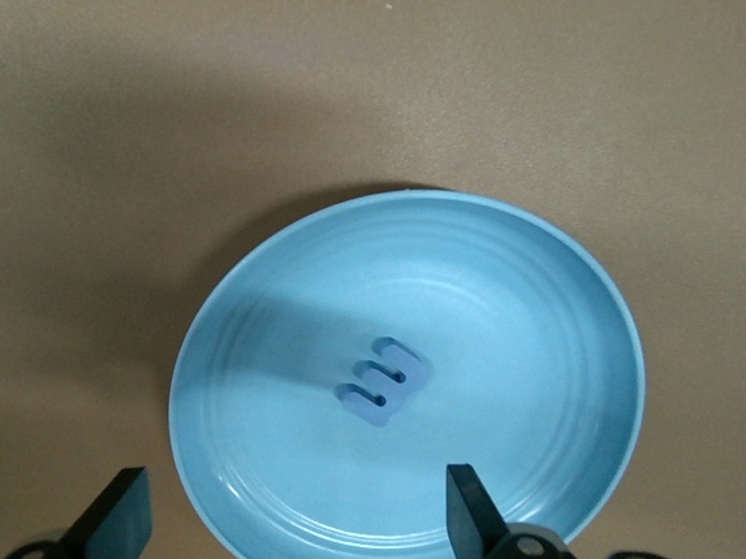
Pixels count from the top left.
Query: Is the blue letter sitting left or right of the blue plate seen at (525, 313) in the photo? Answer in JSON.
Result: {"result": "left"}
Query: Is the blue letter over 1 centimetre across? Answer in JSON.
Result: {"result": true}
